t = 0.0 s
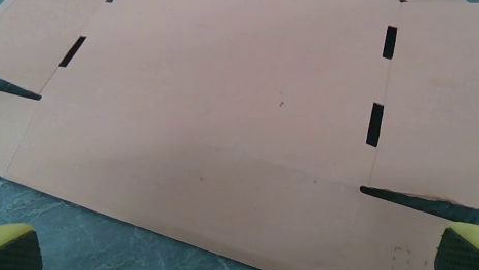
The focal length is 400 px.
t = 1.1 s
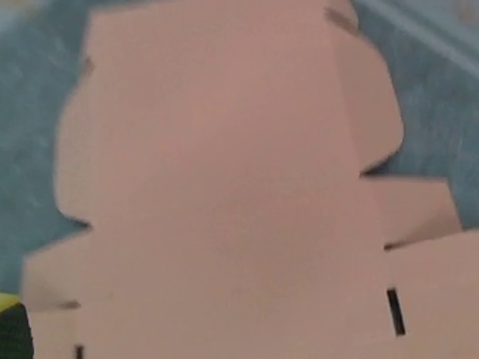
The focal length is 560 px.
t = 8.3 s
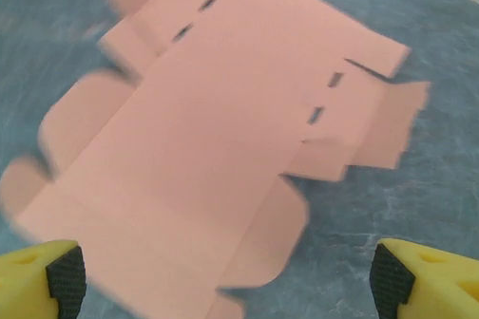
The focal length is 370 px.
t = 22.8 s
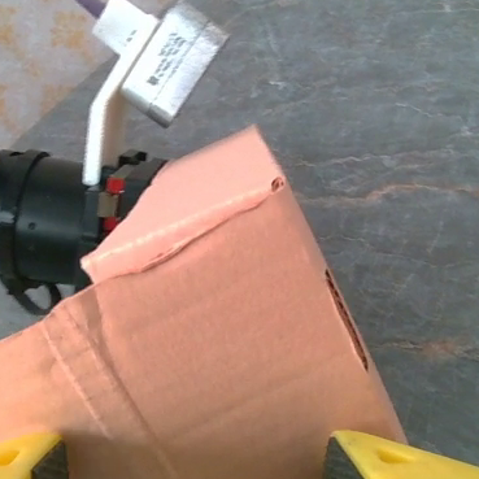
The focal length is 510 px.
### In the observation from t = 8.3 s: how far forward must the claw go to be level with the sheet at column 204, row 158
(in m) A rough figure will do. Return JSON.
{"answer_m": 0.19}

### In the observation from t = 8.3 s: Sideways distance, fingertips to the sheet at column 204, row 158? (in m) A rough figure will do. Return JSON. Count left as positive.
{"left_m": 0.02}

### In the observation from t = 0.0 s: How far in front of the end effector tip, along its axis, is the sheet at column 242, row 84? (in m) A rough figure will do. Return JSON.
{"answer_m": 0.09}

